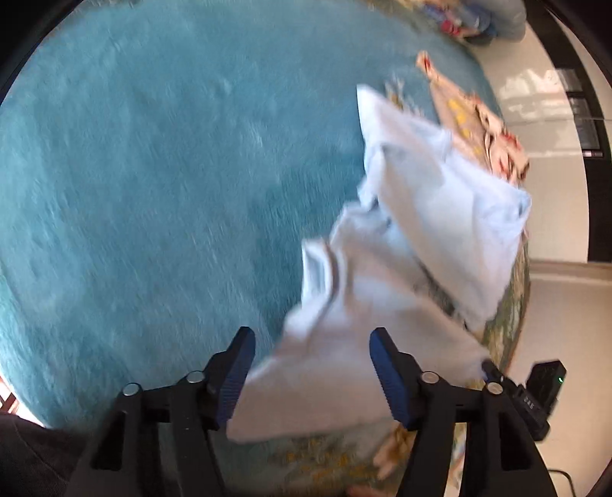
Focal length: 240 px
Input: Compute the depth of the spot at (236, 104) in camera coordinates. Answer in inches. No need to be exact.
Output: Estimated at 5in.
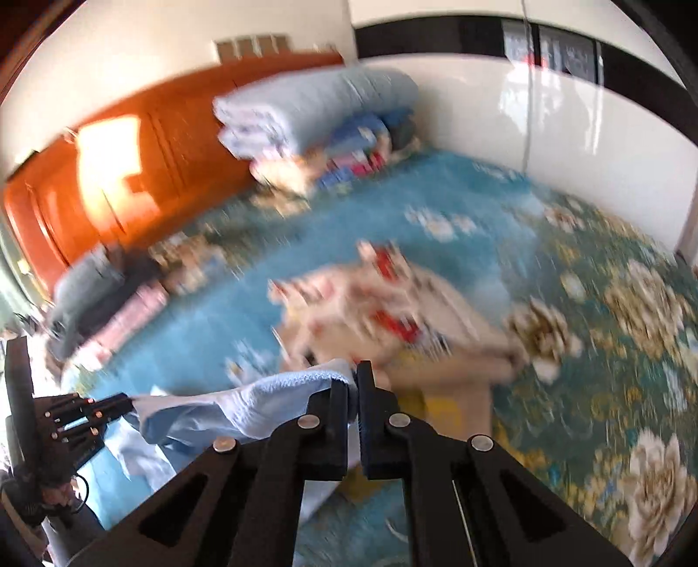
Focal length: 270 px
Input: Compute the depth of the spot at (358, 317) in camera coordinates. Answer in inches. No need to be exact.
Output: Estimated at 13in.
